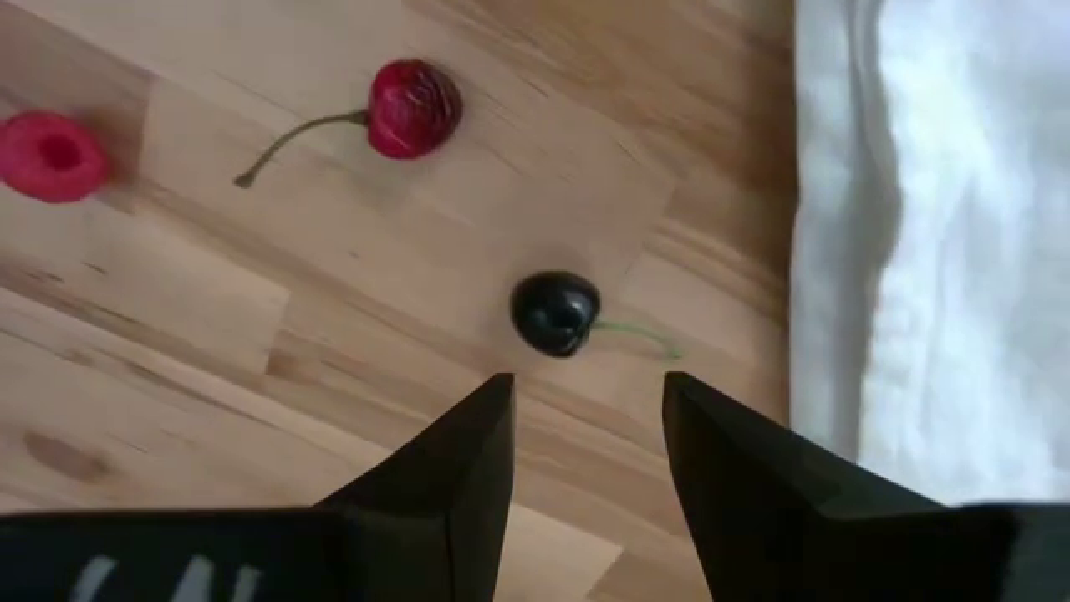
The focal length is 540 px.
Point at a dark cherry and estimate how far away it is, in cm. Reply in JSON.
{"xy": [555, 313], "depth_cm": 14.5}
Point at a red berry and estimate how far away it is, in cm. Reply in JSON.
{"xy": [54, 158], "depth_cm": 13.6}
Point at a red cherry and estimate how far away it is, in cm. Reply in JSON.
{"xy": [412, 106], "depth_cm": 12.7}
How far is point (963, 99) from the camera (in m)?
0.12
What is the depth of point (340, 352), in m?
0.18
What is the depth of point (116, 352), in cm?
18.0
